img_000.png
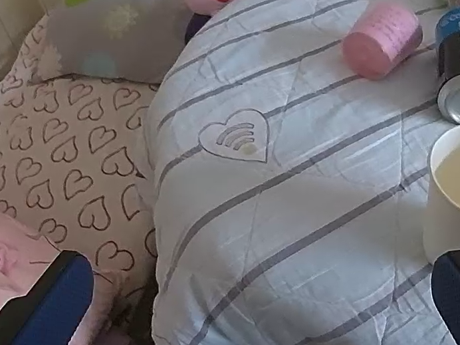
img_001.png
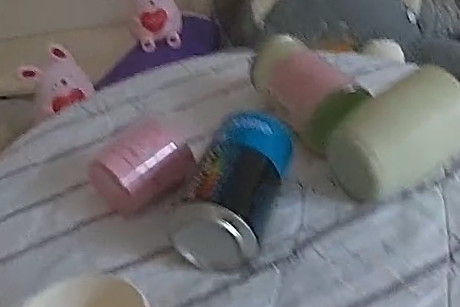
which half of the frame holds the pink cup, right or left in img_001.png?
left
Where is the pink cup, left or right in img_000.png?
right
